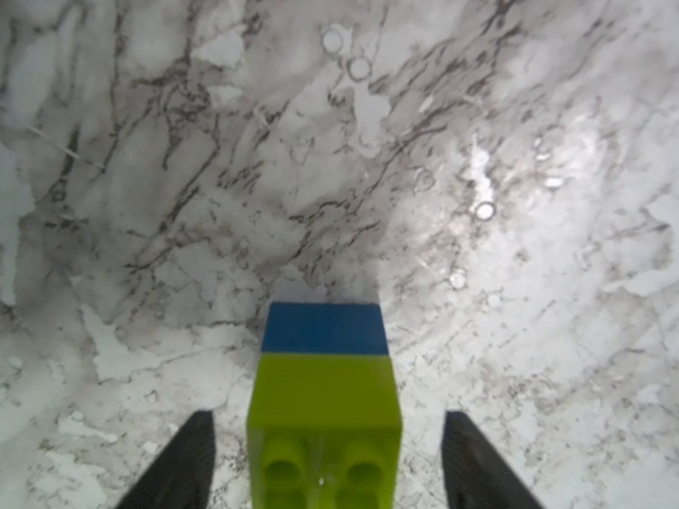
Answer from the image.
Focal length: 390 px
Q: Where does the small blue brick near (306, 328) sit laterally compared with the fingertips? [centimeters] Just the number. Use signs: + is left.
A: +0.4
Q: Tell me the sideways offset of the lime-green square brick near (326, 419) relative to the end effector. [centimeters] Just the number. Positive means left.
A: -0.1
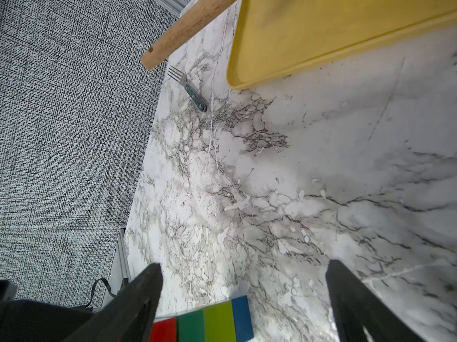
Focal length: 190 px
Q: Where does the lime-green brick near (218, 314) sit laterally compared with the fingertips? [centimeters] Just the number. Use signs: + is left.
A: +2.2
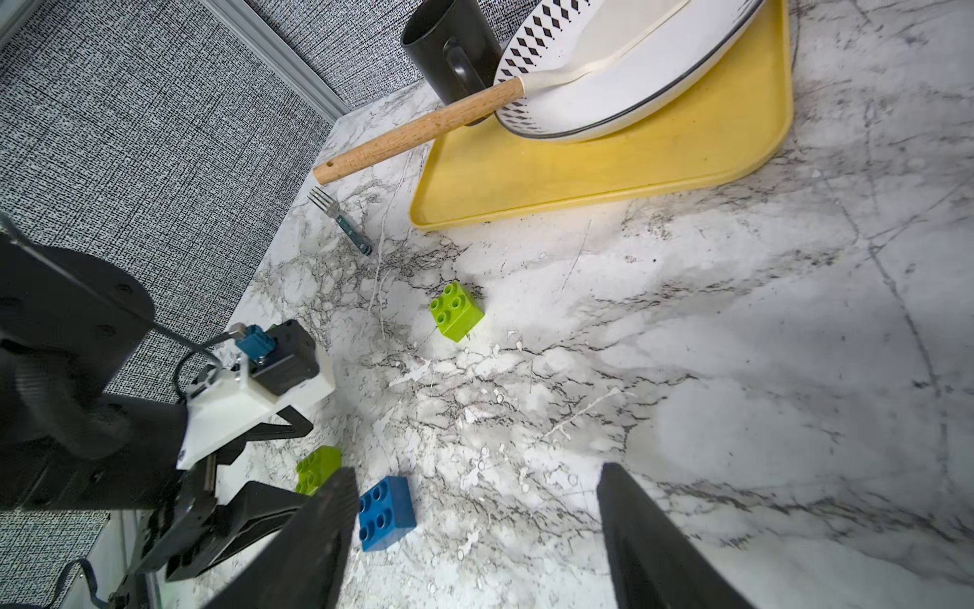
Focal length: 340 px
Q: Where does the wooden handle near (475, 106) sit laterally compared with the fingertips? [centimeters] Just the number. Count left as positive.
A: +0.2
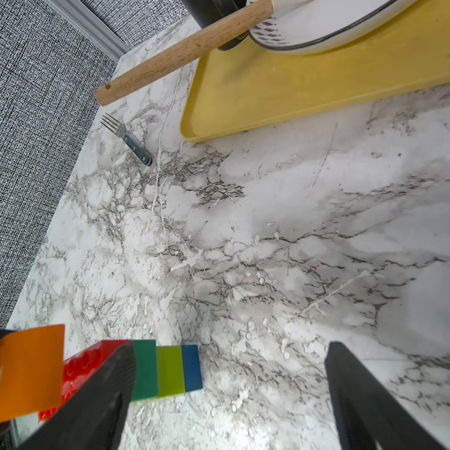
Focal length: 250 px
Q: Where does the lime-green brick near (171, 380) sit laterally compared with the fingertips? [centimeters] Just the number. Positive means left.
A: +4.3
